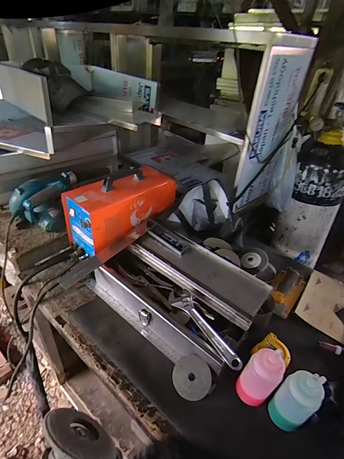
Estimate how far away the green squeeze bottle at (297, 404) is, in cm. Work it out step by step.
Edges: (317, 373), (278, 428)
Real size across the view ≈ 13.4 cm
Size in the image = √((317 − 278)² + (428 − 373)²) = 67 px
Focal length ≈ 260 px
Depth = focal length × real size ÷ size in the image = 260 × 13.4 ÷ 67 = 52.0 cm
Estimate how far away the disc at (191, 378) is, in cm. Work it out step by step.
Edges: (192, 354), (191, 401)
Real size across the view ≈ 10.6 cm
Size in the image = √((192 − 191)² + (401 − 354)²) = 47 px
Depth = focal length × real size ÷ size in the image = 260 × 10.6 ÷ 47 = 58.6 cm
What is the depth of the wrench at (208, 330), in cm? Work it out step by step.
Edges: (173, 297), (241, 369)
Real size across the view ≈ 24.2 cm
Size in the image = √((241 − 173)² + (369 − 297)²) = 99 px
Depth = focal length × real size ÷ size in the image = 260 × 24.2 ÷ 99 = 63.6 cm
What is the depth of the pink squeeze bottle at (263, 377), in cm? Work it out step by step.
Edges: (278, 349), (245, 403)
Real size across the view ≈ 13.6 cm
Size in the image = √((278 − 245)² + (403 − 349)²) = 63 px
Depth = focal length × real size ÷ size in the image = 260 × 13.6 ÷ 63 = 56.1 cm
